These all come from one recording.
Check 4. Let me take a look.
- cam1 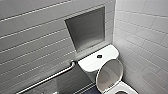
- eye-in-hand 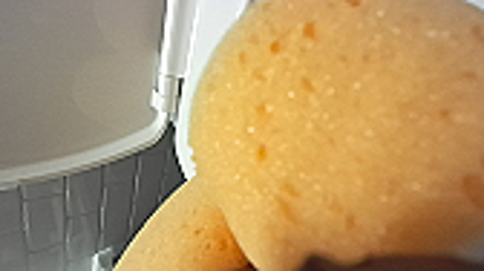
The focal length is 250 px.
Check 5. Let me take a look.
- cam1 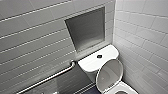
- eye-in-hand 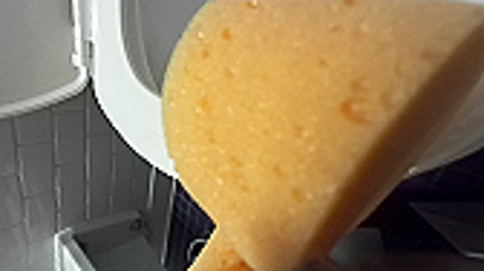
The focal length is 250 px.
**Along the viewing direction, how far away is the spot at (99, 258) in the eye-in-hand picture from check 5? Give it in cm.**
Around 90.5 cm.

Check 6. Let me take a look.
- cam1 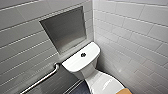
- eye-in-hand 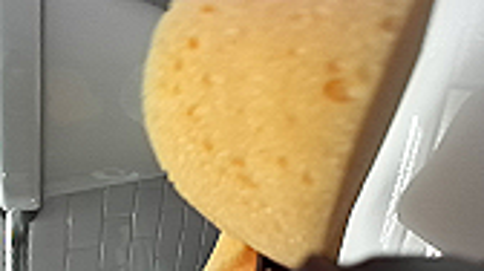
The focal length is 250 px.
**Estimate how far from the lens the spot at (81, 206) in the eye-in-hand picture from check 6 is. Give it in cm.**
Around 64.5 cm.

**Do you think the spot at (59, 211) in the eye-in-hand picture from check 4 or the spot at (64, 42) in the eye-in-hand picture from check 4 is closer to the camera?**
It looks like the spot at (64, 42) in the eye-in-hand picture from check 4 is nearer.

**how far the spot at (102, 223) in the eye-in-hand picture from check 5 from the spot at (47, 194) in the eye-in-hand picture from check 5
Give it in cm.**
Looks like 22.1 cm.

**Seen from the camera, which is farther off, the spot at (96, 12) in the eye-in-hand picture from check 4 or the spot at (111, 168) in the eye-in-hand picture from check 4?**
The spot at (111, 168) in the eye-in-hand picture from check 4.

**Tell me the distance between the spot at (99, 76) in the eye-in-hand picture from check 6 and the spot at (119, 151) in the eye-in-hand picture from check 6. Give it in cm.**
About 14.5 cm apart.

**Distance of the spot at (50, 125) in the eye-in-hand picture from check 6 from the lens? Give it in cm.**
It's roughly 42.0 cm from the lens.

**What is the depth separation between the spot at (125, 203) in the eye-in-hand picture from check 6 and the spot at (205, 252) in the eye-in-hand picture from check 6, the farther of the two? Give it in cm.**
Around 20.5 cm deeper.

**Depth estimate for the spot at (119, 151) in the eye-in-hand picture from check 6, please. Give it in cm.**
Close to 49.3 cm.

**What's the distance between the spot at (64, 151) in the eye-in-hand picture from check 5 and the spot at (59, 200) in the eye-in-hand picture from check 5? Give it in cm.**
16.5 cm

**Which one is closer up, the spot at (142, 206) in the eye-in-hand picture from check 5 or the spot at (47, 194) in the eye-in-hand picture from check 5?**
The spot at (47, 194) in the eye-in-hand picture from check 5 is nearer.

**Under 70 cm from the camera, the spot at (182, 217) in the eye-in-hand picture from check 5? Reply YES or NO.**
NO

